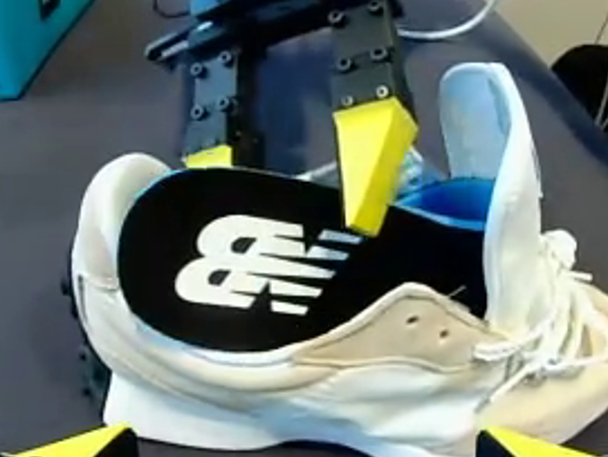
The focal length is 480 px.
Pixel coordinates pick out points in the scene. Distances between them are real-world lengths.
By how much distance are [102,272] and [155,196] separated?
0.110ft

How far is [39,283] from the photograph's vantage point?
24.7 centimetres

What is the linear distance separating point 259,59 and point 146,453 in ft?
0.603

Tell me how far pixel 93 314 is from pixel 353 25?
13.2cm

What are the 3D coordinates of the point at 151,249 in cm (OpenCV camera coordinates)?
(-4.6, 0.6, 13.8)

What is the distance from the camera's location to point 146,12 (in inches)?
20.31

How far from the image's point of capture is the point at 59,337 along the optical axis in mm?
226

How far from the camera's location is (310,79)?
1.459ft

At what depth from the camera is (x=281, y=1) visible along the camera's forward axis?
17.1cm

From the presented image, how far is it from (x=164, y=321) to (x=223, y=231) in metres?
0.034

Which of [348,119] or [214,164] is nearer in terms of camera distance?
[348,119]

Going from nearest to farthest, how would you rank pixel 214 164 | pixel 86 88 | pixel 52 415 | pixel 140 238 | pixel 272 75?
pixel 140 238 < pixel 214 164 < pixel 52 415 < pixel 86 88 < pixel 272 75

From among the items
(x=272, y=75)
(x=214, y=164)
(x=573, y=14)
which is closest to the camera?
(x=214, y=164)

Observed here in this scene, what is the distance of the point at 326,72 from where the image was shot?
460 millimetres

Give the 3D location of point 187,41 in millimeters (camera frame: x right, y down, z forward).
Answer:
(-50, -80, 187)

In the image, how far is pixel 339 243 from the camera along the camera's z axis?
0.150 meters

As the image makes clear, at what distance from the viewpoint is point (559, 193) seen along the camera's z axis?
1.269 ft

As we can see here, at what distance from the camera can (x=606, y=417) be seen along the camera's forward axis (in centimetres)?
23.6

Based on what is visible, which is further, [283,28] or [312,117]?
[312,117]

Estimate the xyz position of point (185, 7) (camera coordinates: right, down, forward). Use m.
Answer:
(-0.149, -0.278, 0.537)

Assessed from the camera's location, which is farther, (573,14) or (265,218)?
(573,14)

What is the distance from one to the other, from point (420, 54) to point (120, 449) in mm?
539

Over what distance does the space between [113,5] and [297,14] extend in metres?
0.471
